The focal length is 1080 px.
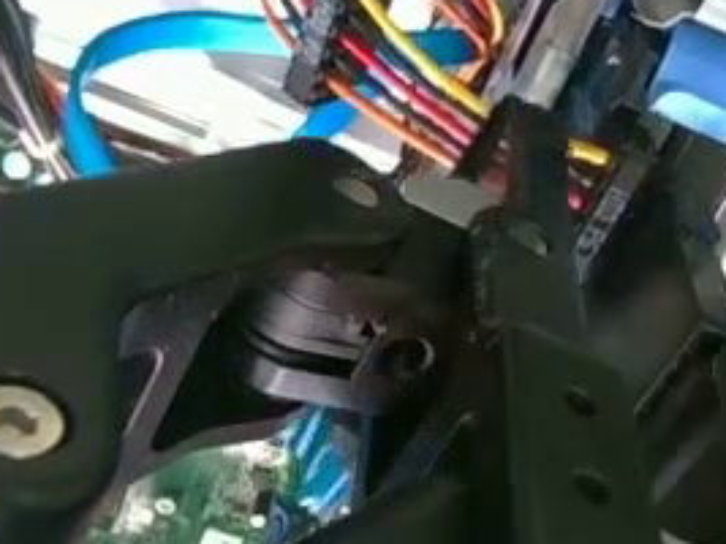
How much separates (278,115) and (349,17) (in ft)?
0.564

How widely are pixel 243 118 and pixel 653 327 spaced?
0.217m

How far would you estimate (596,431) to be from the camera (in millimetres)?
86

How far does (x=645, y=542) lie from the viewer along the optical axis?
7.6cm

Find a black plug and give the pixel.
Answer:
(493, 142)

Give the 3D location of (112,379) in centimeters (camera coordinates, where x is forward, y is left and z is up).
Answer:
(7.7, 1.7, -0.7)

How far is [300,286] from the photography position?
4.10 inches

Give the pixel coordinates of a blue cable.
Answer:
(161, 34)

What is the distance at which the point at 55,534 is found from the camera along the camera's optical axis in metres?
0.069

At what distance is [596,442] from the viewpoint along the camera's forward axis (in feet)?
0.278

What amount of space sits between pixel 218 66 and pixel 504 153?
19.5 centimetres

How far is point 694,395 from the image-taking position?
117 millimetres

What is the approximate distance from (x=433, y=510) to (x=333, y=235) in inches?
1.29

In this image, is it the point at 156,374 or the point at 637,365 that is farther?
the point at 637,365

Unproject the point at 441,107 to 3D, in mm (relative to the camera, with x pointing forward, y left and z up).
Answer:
(158, -12, 24)

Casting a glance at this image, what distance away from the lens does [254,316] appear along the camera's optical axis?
106 millimetres

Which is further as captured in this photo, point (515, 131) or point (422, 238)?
point (515, 131)

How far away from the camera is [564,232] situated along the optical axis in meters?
0.121

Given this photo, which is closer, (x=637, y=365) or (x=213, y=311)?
(x=213, y=311)
